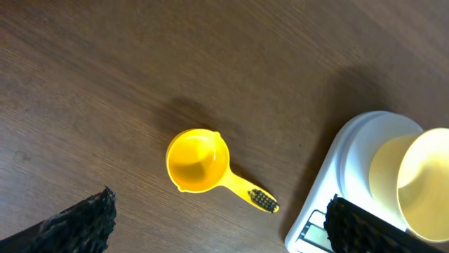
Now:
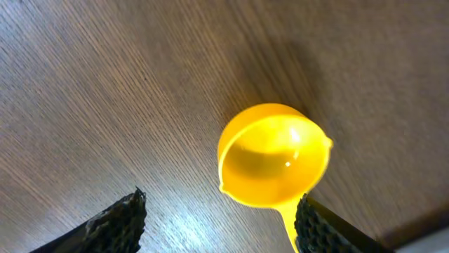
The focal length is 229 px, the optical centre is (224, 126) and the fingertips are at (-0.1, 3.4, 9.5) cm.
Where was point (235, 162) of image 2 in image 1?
[183, 174]
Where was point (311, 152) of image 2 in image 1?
[219, 145]
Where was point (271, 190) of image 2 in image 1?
[213, 176]
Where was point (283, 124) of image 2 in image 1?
[196, 139]
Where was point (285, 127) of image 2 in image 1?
[199, 140]
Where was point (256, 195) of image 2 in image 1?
[206, 184]
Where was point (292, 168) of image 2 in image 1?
[217, 159]
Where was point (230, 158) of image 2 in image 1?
[178, 173]
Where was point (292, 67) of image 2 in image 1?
[183, 109]
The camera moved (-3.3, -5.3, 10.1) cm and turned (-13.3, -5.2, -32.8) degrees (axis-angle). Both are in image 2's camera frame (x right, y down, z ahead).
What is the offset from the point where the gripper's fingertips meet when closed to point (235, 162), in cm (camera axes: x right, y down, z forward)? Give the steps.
Match in image 1: (183, 174)
Lens distortion: small
Corrected for the turn = (183, 174) rotated by (13.3, 5.2, 32.8) degrees = (199, 99)
Parallax in y = 99 - 162 = -63 px
Pixels from centre = 99 - 126 = -27 px
Depth = (focal length × move down - pixels from centre × move ahead) / parallax = (229 × (-5.3) - (-27) × 10.1) / (-63) = (-1213.7 - (-272.7)) / (-63) = -941 / (-63) = 14.9 cm
Right of the camera = (x - centre x) × depth / focal length = (235 - 224) × 14.9 / 229 = 0.7 cm
Down from the camera = (y - centre y) × depth / focal length = (162 - 126) × 14.9 / 229 = 2.3 cm
From the fingertips = (right, down, depth) - fingertips = (0.7, 2.3, 14.9) - (-0.1, 3.4, 9.5) = (0.8, -1.1, 5.4) cm
Would the fingertips close on that exact spot? no
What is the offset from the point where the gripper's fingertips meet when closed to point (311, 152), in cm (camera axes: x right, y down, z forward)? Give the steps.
Match in image 1: (219, 145)
Lens distortion: small
Corrected for the turn = (219, 145) rotated by (13.3, 5.2, 32.8) degrees = (244, 94)
Parallax in x = 244 - 311 = -67 px
Pixels from centre = 244 - 224 = 20 px
Depth = (focal length × move right - pixels from centre × move ahead) / parallax = (229 × (-3.3) - 20 × 10.1) / (-67) = (-755.7 - 202) / (-67) = -957.7 / (-67) = 14.3 cm
Right of the camera = (x - centre x) × depth / focal length = (311 - 224) × 14.3 / 229 = 5.4 cm
Down from the camera = (y - centre y) × depth / focal length = (152 - 126) × 14.3 / 229 = 1.6 cm
From the fingertips = (right, down, depth) - fingertips = (5.4, 1.6, 14.3) - (-0.1, 3.4, 9.5) = (5.5, -1.8, 4.8) cm
Would the fingertips close on that exact spot? no
